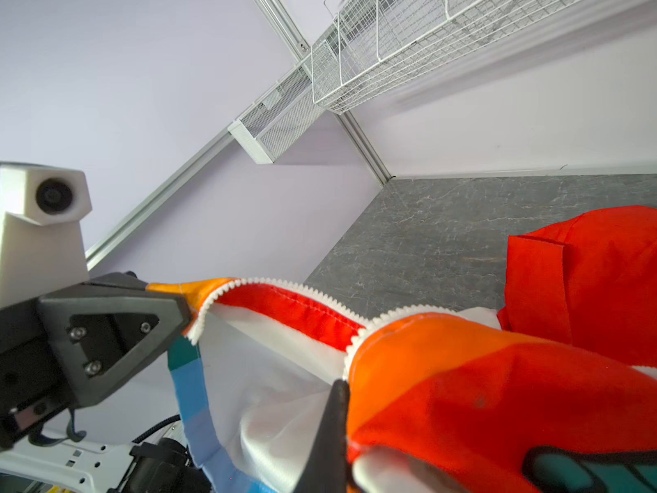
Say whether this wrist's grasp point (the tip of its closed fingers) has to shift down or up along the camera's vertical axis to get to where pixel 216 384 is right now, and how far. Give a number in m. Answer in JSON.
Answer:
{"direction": "down", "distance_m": 0.036}

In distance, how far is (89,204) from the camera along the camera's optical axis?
0.659ft

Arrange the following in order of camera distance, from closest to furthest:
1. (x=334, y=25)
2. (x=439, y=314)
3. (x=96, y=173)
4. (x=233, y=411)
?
(x=439, y=314) → (x=233, y=411) → (x=334, y=25) → (x=96, y=173)

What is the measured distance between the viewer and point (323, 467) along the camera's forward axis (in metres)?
0.062

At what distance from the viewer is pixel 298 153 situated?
780 millimetres

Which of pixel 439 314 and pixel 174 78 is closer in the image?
pixel 439 314

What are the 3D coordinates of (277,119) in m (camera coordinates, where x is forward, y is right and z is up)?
(0.587, -0.105, 0.251)

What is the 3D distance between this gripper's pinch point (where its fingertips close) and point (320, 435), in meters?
0.026

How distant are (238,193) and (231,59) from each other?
0.300 m

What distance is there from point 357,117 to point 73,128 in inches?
25.32

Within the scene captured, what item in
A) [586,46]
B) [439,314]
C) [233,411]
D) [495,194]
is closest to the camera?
[439,314]

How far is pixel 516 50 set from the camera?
1.259 feet

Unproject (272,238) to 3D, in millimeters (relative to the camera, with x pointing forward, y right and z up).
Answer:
(786, -150, 21)

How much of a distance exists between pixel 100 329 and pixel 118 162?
22.82 inches

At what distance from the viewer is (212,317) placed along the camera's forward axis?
17.9 centimetres

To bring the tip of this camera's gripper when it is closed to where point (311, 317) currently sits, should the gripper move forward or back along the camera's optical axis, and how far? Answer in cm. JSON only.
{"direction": "forward", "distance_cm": 6.8}

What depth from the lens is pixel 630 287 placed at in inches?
9.70

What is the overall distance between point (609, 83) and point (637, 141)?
0.297ft

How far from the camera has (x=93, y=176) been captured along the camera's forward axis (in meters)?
0.612

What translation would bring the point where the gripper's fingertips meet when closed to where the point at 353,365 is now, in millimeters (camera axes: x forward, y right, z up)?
(3, 2, 8)

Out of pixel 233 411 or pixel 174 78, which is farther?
pixel 174 78

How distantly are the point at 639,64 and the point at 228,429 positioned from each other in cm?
55.3

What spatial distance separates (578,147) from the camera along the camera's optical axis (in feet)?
1.349

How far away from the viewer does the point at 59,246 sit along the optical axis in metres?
0.196

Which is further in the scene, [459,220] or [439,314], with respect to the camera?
[459,220]

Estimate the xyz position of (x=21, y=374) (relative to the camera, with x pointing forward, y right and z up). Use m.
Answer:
(0.166, -0.165, -0.064)

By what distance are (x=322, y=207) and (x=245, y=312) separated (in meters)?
0.673
